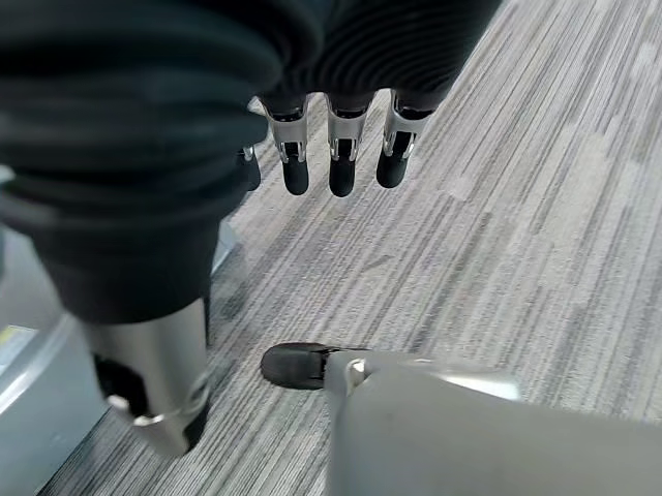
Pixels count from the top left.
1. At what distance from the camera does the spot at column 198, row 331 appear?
About 8.4 cm
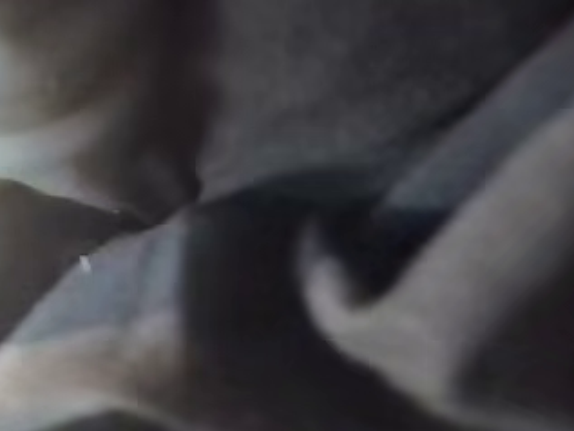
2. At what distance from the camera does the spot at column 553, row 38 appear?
About 8.9 cm
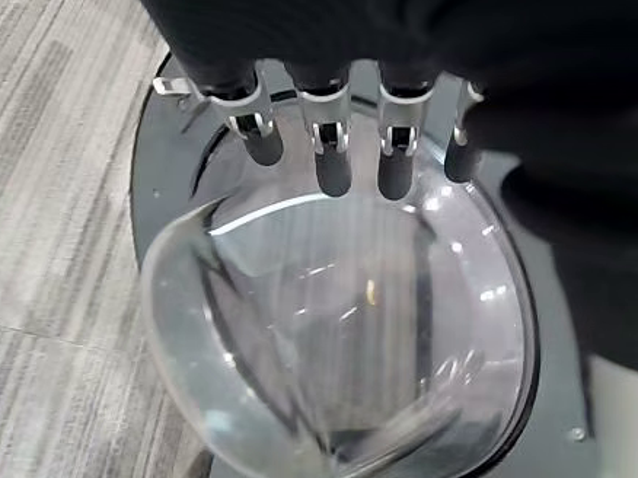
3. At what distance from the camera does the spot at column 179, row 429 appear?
About 65.7 cm
